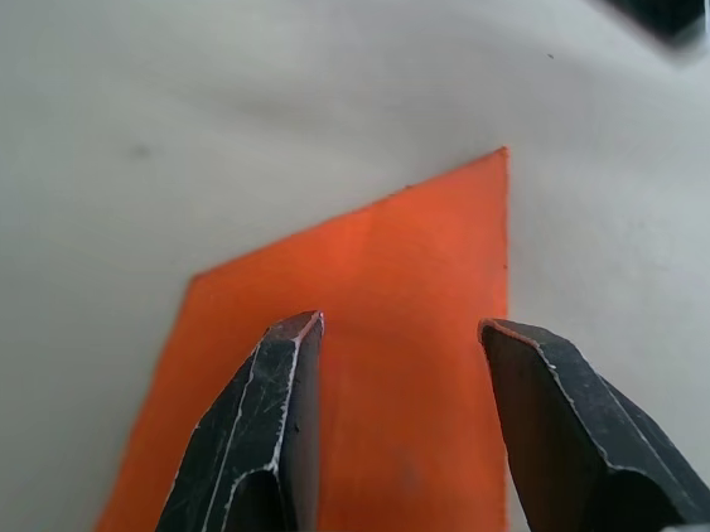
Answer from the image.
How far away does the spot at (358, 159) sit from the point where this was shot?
149 millimetres
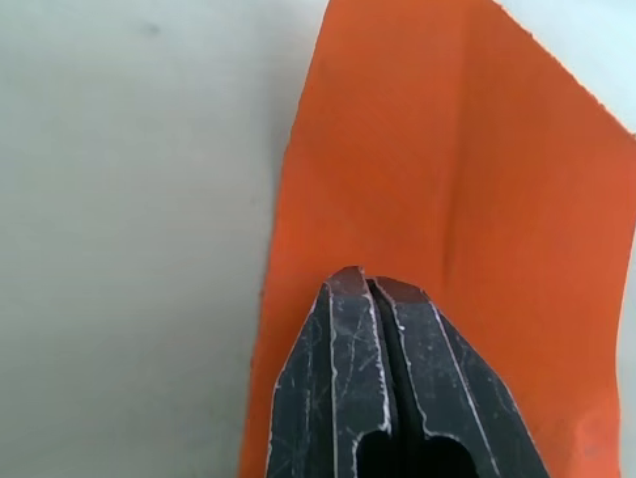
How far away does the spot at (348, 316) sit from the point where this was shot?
74 millimetres
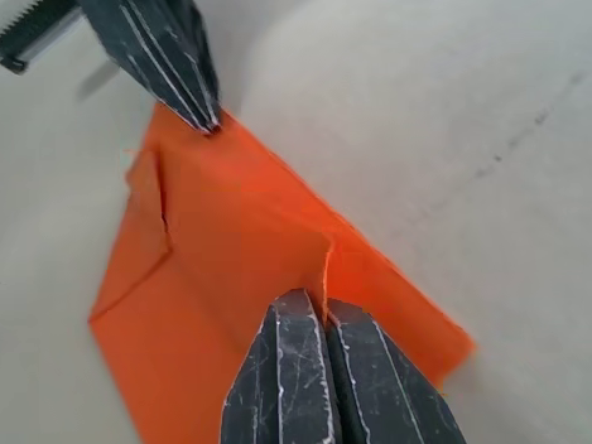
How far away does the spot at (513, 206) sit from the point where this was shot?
113 millimetres
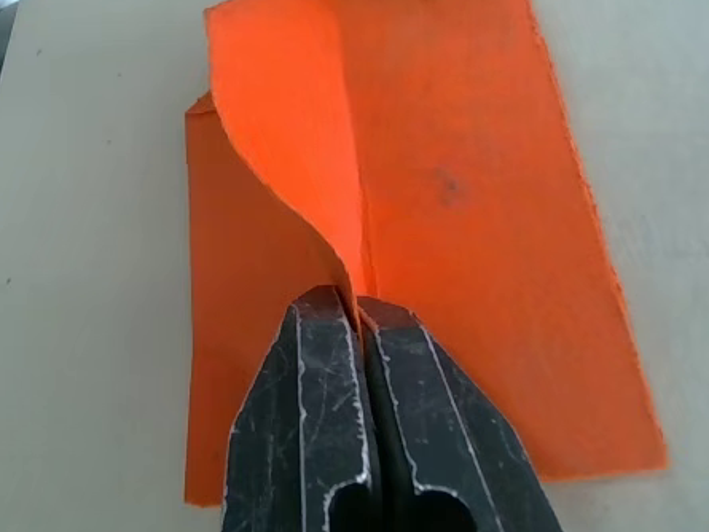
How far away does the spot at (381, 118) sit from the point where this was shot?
121 millimetres
